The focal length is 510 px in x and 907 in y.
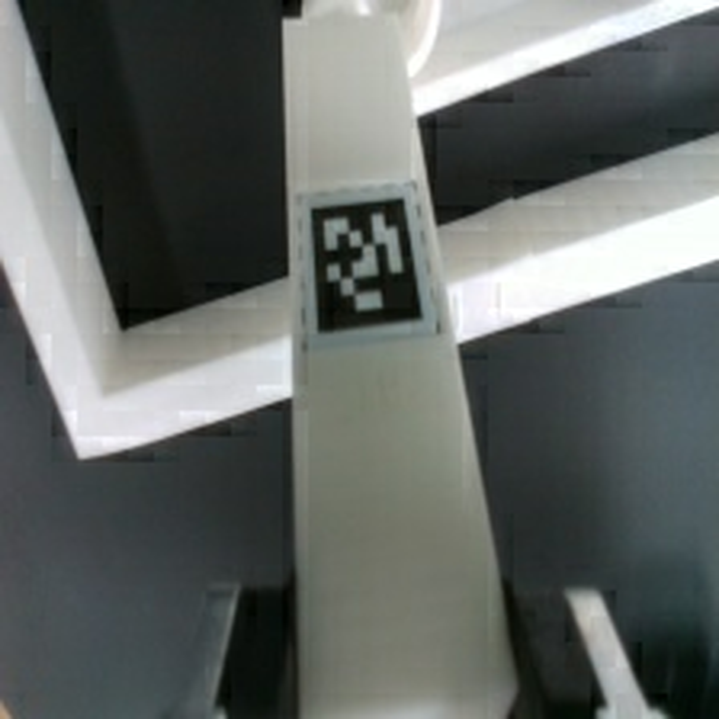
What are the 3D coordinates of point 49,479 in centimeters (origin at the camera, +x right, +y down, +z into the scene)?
(-18.3, 4.1, 29.5)

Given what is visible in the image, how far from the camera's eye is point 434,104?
7.98 inches

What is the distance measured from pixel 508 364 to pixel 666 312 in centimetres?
8.9

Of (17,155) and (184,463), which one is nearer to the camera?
(17,155)

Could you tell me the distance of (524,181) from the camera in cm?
25.2

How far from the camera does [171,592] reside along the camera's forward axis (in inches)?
13.25

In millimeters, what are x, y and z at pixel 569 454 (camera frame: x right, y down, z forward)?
(129, 36, 321)

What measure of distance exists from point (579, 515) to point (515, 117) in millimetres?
176

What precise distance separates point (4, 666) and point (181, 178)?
262 millimetres

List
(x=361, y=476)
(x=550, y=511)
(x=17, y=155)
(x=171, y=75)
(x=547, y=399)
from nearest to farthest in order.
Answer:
(x=361, y=476) < (x=17, y=155) < (x=171, y=75) < (x=547, y=399) < (x=550, y=511)

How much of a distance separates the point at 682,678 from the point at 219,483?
1.274ft

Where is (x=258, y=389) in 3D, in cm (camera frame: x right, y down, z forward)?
(-5.1, 1.0, 24.4)

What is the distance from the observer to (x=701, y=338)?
0.973 ft

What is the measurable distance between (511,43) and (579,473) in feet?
0.607

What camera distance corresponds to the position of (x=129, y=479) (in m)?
0.300

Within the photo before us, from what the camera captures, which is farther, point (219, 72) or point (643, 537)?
point (643, 537)

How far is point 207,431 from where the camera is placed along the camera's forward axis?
29.1cm

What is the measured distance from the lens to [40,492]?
29.8cm

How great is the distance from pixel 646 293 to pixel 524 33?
0.426 feet

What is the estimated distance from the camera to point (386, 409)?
8.7 cm

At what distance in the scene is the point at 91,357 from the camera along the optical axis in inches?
9.25

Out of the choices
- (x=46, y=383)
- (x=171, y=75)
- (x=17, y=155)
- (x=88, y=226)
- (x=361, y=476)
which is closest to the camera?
(x=361, y=476)

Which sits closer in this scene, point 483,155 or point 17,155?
point 17,155
